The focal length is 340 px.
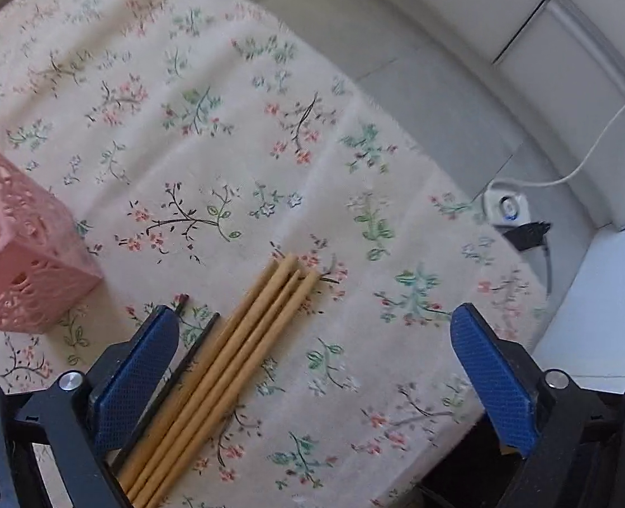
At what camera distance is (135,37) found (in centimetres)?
23.7

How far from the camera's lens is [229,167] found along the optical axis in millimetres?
223

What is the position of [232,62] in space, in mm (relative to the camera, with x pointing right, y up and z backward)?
(-65, 151, -240)

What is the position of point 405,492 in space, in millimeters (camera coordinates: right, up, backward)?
(64, -172, -196)

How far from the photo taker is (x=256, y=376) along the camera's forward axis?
0.20 metres

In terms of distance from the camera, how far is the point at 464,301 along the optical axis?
22.5 cm

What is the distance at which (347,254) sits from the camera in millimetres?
223

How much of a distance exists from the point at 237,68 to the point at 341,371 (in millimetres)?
235

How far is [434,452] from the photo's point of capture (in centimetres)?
20.1

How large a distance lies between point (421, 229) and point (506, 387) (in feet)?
0.56

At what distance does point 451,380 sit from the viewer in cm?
21.2

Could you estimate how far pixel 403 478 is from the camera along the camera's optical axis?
0.19 metres

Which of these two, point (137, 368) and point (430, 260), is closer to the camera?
point (137, 368)

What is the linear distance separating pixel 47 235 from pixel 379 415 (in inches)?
8.70

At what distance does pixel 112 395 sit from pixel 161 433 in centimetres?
14.5

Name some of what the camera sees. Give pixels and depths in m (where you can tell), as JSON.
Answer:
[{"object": "wooden chopsticks", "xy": [228, 369], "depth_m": 0.194}, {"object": "pink basket", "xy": [4, 262]}]

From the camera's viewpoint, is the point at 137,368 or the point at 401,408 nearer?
the point at 137,368

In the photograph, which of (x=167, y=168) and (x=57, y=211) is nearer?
(x=57, y=211)
